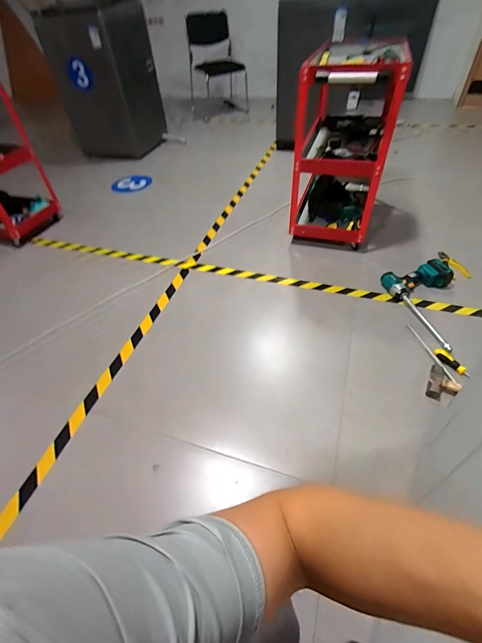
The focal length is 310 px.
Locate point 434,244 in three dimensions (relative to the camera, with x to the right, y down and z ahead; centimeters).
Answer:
(88.4, -35.2, 143.3)

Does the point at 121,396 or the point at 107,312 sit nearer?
the point at 121,396

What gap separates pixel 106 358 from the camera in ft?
4.48

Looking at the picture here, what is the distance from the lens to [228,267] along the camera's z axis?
4.810 ft

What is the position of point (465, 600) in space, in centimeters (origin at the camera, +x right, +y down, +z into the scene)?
(11.6, 14.4, 16.2)

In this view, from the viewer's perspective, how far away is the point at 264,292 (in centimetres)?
133.7

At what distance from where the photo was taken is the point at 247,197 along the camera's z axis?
205.3cm

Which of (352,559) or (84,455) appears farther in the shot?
(84,455)

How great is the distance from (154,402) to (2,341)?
660 millimetres

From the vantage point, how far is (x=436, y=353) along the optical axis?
3.407 feet

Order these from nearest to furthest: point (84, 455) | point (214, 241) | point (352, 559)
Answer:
point (352, 559) → point (84, 455) → point (214, 241)

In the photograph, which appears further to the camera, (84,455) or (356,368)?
(356,368)

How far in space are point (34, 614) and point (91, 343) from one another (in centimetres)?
130.4

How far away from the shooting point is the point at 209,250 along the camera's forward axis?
61.13 inches

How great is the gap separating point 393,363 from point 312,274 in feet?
1.99

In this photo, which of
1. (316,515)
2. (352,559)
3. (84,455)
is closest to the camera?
(352,559)

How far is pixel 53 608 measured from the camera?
13.8cm

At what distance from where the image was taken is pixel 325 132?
159.4 centimetres

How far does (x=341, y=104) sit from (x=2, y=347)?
2599 mm

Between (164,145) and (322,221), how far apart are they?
1.58 m

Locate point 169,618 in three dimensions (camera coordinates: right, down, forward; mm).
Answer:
(-38, 159, 167)

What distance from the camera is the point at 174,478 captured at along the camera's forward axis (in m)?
0.87

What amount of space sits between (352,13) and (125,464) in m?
2.51
